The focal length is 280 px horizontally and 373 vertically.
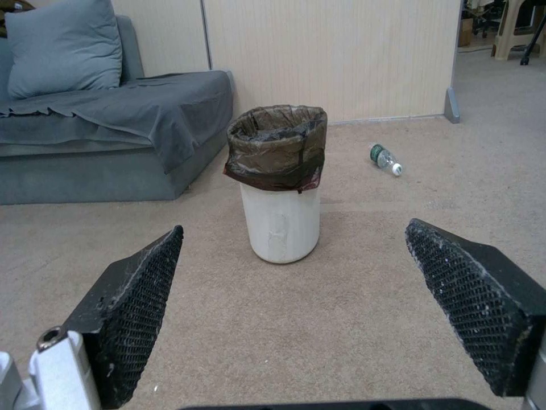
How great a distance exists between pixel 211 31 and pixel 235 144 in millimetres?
1136

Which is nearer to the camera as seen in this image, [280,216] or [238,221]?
[280,216]

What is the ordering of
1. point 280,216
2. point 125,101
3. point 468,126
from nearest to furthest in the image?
point 280,216, point 125,101, point 468,126

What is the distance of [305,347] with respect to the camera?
47.9 cm

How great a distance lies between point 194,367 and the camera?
468mm

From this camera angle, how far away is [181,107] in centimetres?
99.4

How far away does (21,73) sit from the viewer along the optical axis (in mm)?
1377

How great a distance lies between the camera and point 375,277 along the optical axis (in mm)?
582

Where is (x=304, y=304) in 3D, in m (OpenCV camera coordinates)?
(0.060, 0.142, 0.550)

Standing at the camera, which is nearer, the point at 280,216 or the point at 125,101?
the point at 280,216

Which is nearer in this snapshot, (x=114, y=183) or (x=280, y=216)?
(x=280, y=216)

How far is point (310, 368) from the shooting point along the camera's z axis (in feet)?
1.473

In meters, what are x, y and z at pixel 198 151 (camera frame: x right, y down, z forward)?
(-0.316, -0.181, 1.162)

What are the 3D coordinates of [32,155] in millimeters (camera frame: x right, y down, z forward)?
(-948, -158, 1070)

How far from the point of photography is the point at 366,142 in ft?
3.871

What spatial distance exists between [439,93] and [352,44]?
493mm

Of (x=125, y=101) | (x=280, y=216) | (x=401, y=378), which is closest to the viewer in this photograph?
(x=401, y=378)

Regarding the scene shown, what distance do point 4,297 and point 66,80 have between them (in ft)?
3.224

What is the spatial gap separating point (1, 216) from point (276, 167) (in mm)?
1130

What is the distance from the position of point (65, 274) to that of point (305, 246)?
2.036 ft

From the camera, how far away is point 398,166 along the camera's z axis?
960mm

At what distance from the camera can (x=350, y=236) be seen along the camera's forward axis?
0.695 meters

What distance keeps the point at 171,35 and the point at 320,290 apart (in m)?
1.448
